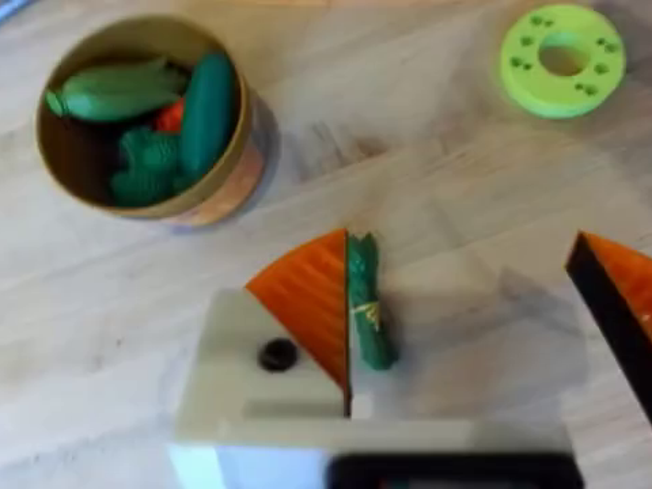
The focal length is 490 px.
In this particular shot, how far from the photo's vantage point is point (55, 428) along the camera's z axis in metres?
0.377

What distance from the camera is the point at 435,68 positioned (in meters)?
0.417

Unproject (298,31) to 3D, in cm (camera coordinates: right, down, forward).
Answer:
(-2.5, -19.0, 44.5)

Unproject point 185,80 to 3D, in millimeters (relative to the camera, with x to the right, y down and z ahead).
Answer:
(-108, -126, 385)

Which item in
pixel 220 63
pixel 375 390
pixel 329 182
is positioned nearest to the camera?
pixel 220 63

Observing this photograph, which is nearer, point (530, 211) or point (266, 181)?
point (530, 211)

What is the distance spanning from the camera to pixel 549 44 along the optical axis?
39.3 cm

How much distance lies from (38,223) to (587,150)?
0.456 m

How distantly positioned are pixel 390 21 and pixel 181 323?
31.2 cm

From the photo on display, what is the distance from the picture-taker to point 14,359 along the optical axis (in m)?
0.399

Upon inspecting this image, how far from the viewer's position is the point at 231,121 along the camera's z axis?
1.095ft

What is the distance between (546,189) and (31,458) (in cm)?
43.9

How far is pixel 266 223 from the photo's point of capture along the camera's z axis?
39.8 cm

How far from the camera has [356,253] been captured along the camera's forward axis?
1.209ft

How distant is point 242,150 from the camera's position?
33.9cm

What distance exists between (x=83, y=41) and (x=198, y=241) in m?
0.161

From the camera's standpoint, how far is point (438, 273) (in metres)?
0.371

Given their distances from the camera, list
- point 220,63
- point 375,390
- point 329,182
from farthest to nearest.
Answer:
point 329,182, point 375,390, point 220,63

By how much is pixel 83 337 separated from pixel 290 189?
20.0cm

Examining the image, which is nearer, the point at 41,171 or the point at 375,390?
the point at 375,390

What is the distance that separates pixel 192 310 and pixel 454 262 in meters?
0.205

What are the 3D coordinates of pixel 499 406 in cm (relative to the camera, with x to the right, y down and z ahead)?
(12.2, 11.4, 34.3)

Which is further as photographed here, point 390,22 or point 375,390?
point 390,22
